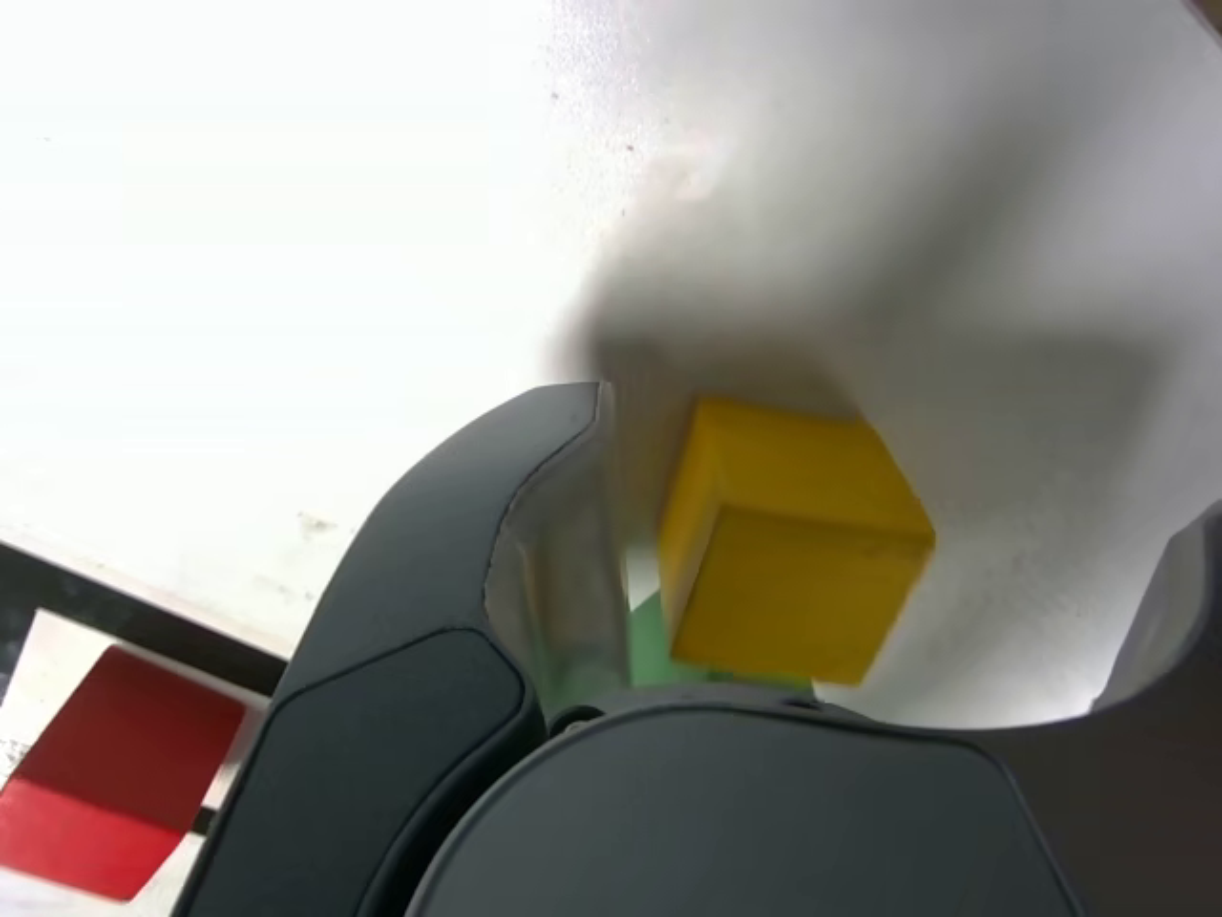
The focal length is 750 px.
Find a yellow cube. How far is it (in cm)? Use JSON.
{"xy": [793, 541], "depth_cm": 13.0}
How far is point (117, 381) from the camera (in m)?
0.157
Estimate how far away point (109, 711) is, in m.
0.187
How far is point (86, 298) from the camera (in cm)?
14.7
